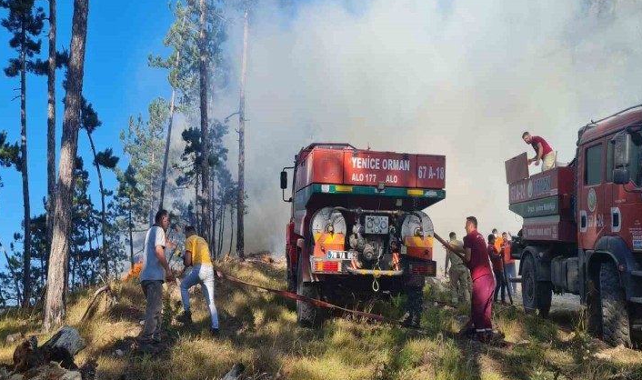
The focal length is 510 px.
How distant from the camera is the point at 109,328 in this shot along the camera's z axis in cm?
806

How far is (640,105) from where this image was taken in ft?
25.5

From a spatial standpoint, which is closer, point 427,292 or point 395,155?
point 395,155

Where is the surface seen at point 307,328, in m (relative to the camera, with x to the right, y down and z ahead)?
(-0.22, 2.33, 8.48)

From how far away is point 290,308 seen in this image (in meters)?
10.5

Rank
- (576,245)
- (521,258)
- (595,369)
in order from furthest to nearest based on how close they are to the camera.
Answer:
(521,258), (576,245), (595,369)

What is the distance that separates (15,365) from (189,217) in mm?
39691

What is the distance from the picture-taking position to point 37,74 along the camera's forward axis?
69.1 ft

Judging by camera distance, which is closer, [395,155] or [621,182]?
[621,182]

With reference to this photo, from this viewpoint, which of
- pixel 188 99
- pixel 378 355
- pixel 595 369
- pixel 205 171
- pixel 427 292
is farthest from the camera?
pixel 188 99

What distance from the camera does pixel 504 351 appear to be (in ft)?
23.2

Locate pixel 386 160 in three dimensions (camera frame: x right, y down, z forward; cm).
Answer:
(110, -49, 852)

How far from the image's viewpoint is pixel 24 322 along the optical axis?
9.32 metres

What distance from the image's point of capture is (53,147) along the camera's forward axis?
19536mm

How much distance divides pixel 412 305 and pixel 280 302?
133 inches

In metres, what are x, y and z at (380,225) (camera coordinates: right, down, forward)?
(0.99, 0.58, 8.47)

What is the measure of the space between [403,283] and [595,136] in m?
4.08

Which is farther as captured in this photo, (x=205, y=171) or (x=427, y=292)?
(x=205, y=171)

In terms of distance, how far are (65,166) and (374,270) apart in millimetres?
5487

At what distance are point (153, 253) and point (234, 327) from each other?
2483 millimetres

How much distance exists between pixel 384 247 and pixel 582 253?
3435 mm

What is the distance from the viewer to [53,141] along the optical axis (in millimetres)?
19632

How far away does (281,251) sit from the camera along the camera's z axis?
46.5 meters
